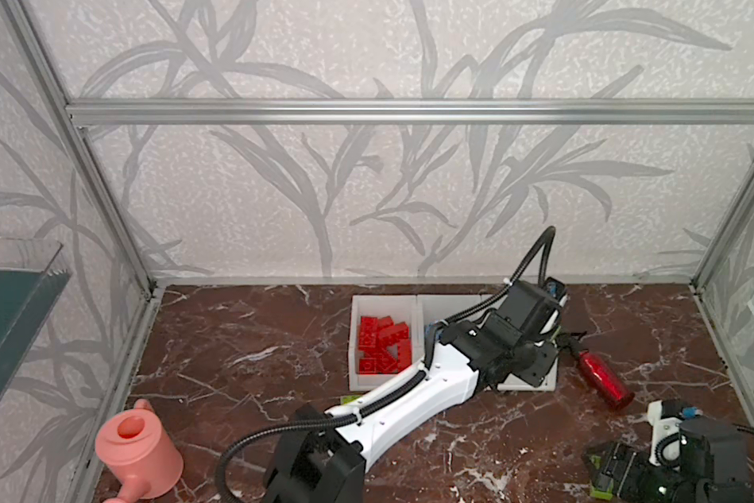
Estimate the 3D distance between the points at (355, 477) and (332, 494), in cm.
2.8
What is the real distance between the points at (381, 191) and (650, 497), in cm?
70.1
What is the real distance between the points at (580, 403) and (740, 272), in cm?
44.4
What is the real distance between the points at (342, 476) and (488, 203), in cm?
74.4
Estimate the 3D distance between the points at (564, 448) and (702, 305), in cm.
51.3
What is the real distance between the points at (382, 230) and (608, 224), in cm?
45.4
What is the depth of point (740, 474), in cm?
61.5
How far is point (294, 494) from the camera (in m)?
0.594
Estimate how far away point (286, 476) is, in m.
0.594
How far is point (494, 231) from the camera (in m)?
1.189
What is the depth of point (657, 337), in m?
1.141
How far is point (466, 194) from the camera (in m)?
1.120
